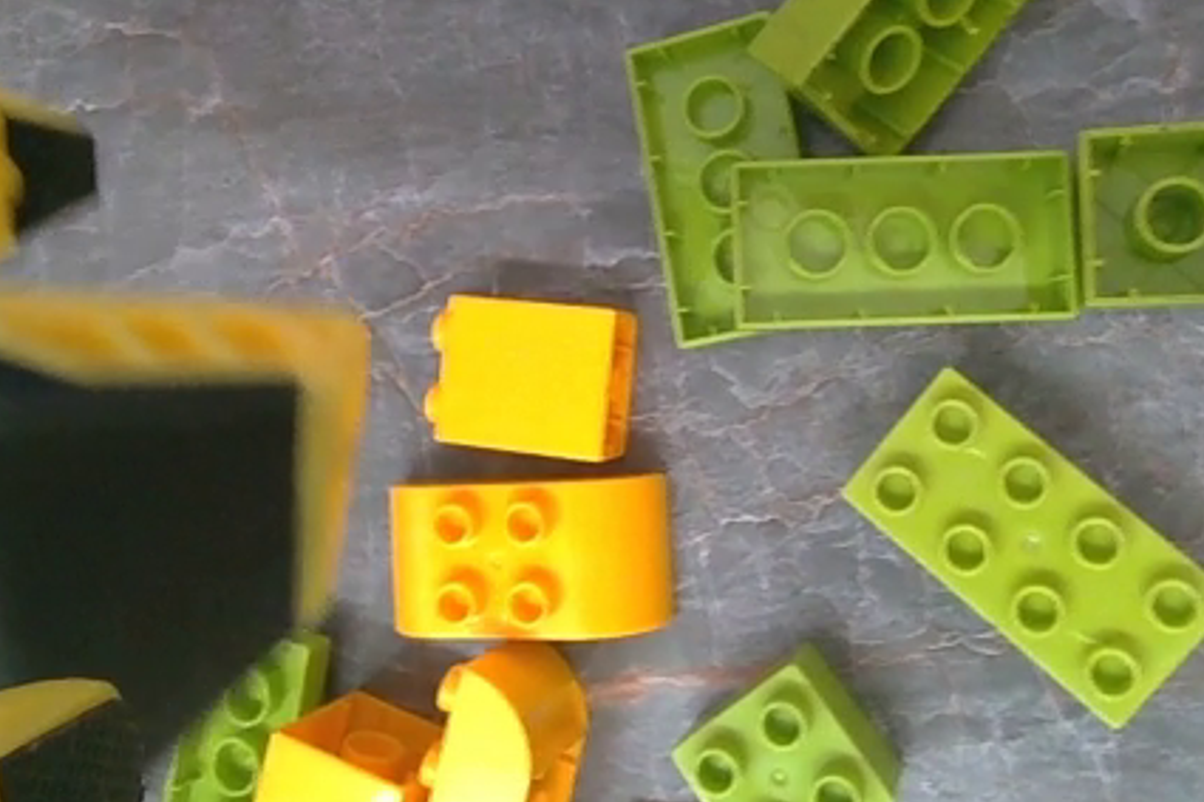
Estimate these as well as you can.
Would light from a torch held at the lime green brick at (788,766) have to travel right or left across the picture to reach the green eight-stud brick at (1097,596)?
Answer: right
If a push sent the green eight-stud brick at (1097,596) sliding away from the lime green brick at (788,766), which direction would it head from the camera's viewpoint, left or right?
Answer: right
